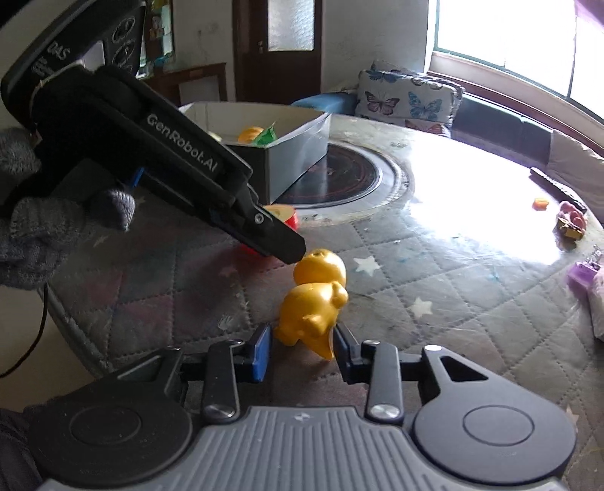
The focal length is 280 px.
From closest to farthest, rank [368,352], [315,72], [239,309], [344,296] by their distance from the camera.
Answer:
[368,352]
[344,296]
[239,309]
[315,72]

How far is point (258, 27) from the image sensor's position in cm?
188.2

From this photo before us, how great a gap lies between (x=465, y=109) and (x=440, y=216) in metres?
1.679

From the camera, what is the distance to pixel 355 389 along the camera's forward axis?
0.153 m

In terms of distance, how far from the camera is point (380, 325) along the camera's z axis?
0.613 ft

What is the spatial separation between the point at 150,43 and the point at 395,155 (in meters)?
3.532

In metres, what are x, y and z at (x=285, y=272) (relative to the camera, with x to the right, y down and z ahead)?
(-0.014, 0.009, 0.226)

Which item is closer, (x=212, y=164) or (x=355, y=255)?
(x=212, y=164)

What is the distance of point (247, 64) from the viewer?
2074 millimetres

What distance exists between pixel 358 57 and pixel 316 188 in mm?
1920

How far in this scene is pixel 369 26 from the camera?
4.635 feet

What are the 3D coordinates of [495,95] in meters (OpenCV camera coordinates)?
(1.457, -1.262, 1.471)

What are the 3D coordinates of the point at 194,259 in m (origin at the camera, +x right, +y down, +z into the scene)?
(-0.097, -0.002, 0.237)

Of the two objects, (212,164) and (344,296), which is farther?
(344,296)

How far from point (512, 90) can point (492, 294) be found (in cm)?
252.8

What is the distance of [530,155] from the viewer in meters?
1.270

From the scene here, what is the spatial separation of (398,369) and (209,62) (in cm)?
290.9

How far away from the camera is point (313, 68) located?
1.816m

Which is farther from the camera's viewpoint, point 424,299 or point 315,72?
point 315,72

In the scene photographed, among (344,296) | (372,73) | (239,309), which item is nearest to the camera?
(344,296)

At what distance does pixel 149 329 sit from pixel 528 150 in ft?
6.754

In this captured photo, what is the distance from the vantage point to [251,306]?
20.0 cm

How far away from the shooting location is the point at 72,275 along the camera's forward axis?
0.713ft
